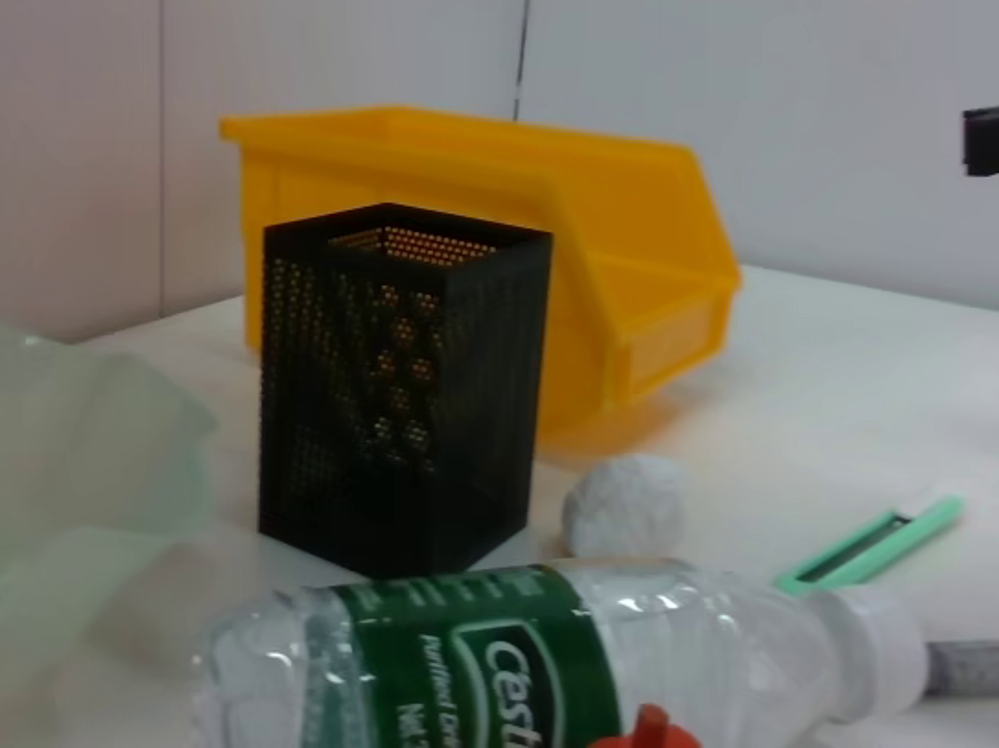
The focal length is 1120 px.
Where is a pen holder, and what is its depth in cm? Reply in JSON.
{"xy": [402, 315], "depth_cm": 33.3}
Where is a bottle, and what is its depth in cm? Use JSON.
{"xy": [529, 656], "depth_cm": 22.7}
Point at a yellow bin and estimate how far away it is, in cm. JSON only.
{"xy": [644, 264], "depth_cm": 55.1}
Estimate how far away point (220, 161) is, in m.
0.647
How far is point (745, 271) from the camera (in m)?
0.823
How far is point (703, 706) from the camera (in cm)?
23.7
